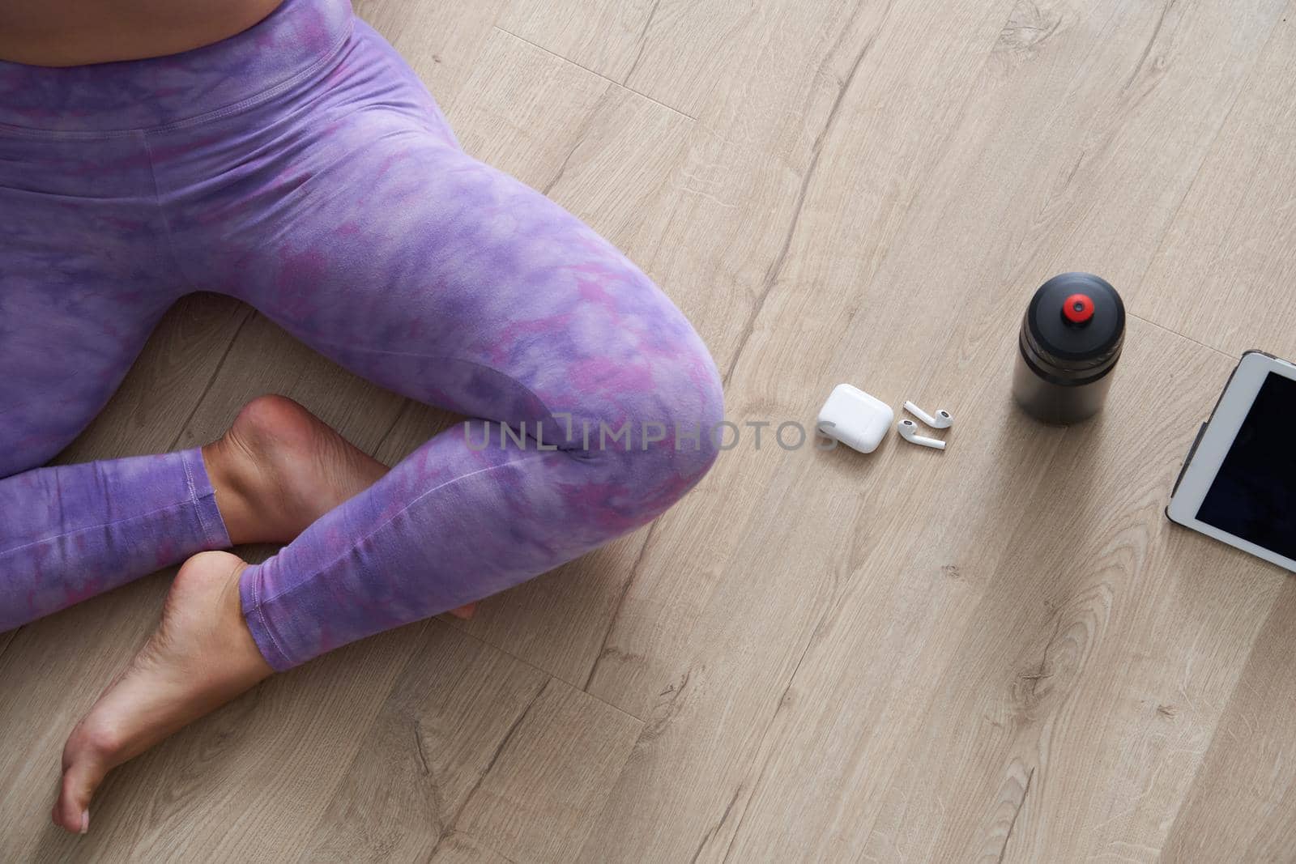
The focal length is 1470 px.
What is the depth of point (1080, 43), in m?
1.18
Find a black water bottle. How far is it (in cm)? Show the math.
Position in the image: (1068, 349)
Edges: (1047, 423), (1090, 274)
Size in the image = sqrt((1090 - 1047)**2 + (423 - 274)**2) = 155 px
Real size ~ 10.3 cm
Depth = focal length * real size / size in the image = 1470 * 10.3 / 155 = 97.7 cm
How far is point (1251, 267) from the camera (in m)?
1.14
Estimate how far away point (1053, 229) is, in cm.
115.5
